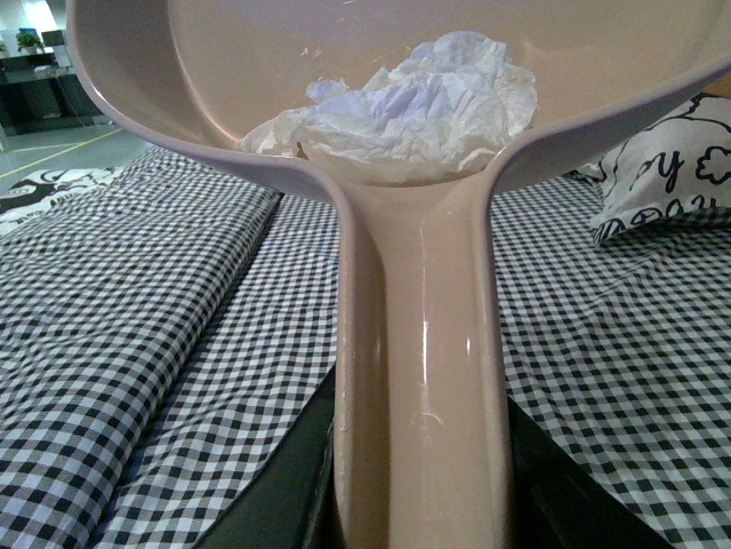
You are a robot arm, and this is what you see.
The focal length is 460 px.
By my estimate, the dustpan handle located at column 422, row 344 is 87 millimetres from the camera.
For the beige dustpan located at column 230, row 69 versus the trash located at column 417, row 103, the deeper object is the beige dustpan.
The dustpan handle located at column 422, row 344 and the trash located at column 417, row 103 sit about 79 millimetres from each other.
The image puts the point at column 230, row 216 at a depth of 883 millimetres.
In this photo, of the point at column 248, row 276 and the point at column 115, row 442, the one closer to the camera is the point at column 115, row 442.
